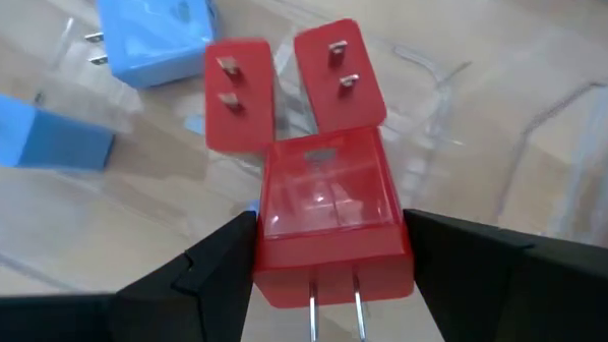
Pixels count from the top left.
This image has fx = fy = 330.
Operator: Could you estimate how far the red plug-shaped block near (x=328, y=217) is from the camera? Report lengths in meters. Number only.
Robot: 0.097
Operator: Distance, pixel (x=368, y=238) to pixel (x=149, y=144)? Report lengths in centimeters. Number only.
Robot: 15.4
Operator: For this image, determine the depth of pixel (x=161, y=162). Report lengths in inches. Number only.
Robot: 7.6
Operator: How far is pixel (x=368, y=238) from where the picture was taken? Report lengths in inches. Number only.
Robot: 3.6
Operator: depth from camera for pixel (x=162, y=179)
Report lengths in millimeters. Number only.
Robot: 193
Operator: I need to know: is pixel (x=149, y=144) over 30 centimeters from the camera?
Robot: no
